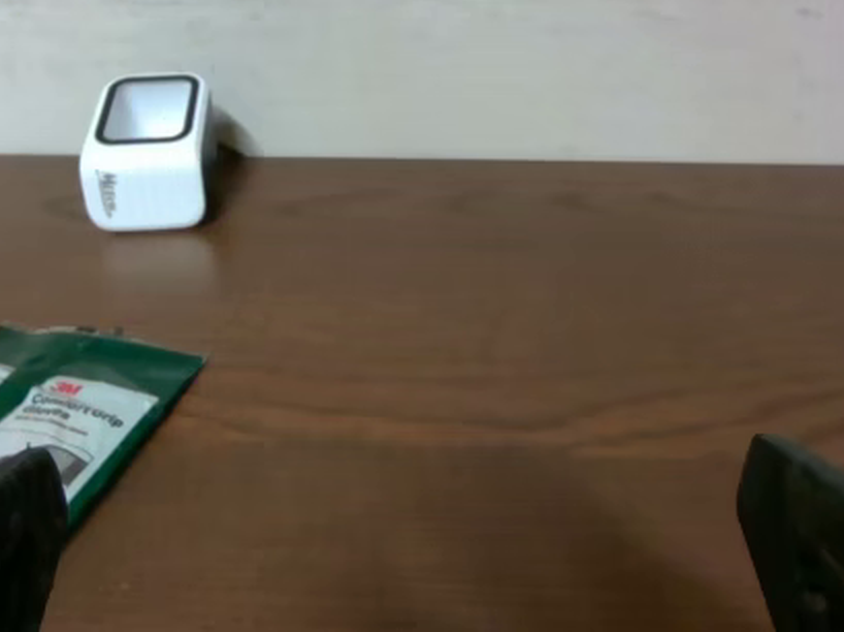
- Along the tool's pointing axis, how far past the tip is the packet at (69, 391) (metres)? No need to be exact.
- About 0.20 metres.
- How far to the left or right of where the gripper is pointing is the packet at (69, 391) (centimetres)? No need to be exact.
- For the packet at (69, 391): 16 centimetres left.
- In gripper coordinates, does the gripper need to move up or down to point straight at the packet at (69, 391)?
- The gripper should go down.
